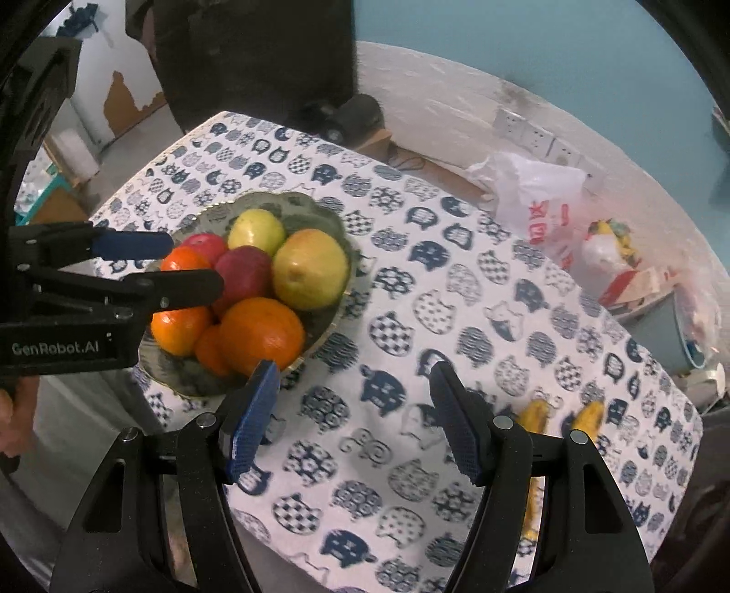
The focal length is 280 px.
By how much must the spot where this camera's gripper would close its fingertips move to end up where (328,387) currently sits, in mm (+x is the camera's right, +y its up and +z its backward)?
(-21, -40, -95)

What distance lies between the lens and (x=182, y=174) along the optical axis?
415mm

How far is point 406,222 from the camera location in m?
0.312

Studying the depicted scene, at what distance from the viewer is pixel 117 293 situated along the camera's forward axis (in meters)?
0.074

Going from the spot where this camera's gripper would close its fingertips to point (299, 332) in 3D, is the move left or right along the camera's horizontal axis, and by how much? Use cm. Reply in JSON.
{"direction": "left", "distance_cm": 4.0}

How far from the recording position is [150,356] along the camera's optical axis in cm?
24.1

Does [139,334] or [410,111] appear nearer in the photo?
[139,334]

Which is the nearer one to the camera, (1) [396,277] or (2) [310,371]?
(2) [310,371]

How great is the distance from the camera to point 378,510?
186mm

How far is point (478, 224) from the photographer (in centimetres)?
29.4

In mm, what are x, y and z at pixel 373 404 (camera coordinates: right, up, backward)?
(17, -91, -223)

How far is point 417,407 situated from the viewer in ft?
0.740

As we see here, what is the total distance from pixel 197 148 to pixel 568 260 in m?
0.890

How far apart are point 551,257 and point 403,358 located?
661 mm

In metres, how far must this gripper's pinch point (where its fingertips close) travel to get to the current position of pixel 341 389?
0.104

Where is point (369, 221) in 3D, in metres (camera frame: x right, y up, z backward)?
(0.020, 0.087, -0.325)

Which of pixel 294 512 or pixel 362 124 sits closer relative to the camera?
pixel 294 512

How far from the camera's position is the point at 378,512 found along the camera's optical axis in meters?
0.185

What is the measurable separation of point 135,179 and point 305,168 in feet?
1.219

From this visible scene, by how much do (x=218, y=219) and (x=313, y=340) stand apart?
23.1cm

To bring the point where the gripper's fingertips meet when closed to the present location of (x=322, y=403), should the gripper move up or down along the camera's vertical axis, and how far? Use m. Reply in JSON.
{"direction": "down", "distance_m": 0.052}

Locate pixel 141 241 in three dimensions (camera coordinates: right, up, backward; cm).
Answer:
(-13.3, 3.4, -13.8)

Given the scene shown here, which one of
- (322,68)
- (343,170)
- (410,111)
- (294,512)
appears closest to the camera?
(294,512)

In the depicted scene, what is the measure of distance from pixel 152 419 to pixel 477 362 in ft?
1.076

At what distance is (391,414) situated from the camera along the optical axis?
222mm

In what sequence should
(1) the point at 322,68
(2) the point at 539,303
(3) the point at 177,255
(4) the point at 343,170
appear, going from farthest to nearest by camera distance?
(1) the point at 322,68 > (4) the point at 343,170 > (2) the point at 539,303 > (3) the point at 177,255

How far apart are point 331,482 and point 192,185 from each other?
0.476 metres
